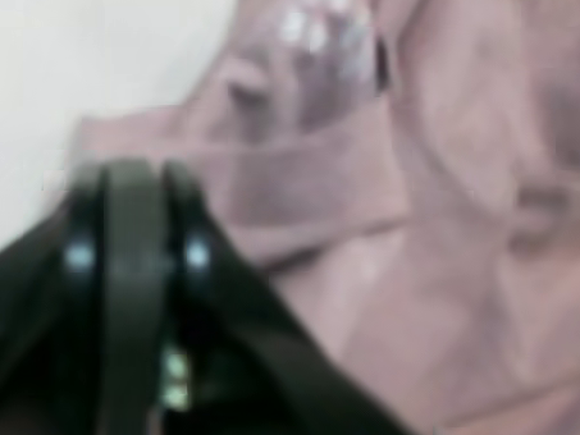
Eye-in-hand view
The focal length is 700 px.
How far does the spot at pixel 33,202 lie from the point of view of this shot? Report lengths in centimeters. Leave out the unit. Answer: 16.3
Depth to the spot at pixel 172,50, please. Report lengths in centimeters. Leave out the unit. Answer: 18.9
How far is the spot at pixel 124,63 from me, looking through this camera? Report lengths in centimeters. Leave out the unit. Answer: 18.2
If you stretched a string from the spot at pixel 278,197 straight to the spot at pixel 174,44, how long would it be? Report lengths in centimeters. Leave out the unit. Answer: 5.1
